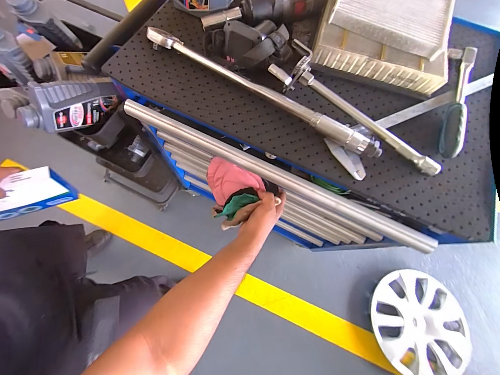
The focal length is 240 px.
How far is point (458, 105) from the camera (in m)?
0.40
